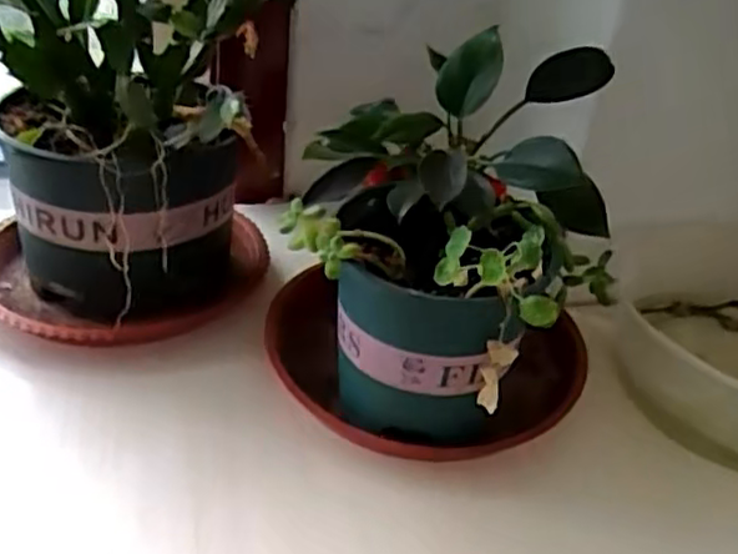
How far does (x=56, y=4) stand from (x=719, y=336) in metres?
0.555

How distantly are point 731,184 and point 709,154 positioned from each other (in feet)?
0.129

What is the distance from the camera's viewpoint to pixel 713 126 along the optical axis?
0.588 metres

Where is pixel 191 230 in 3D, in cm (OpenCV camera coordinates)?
(-12.4, -3.4, 59.4)

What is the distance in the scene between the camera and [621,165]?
60.4 cm

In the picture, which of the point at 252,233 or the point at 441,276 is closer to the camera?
the point at 441,276

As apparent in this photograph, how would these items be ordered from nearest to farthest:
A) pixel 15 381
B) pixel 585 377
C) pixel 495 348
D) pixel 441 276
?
pixel 441 276 < pixel 495 348 < pixel 585 377 < pixel 15 381

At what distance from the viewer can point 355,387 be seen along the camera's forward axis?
1.736 feet

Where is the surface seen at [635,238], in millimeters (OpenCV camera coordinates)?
(221, -31, 650)

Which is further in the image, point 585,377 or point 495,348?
point 585,377

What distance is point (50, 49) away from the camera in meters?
0.583

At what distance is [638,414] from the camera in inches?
21.73

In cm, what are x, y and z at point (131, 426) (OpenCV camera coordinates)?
(-15.4, 9.7, 56.7)

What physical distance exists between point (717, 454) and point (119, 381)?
405 mm

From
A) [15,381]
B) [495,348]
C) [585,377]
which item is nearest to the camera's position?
[495,348]

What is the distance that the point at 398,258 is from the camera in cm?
48.1

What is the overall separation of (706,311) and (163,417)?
17.48 inches

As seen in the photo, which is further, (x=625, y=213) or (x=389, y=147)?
(x=625, y=213)

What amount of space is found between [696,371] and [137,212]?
0.380 meters

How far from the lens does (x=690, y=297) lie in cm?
68.4

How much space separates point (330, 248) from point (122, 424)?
0.741 ft

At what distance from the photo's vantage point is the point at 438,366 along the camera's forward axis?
467mm

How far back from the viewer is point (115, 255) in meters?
0.577
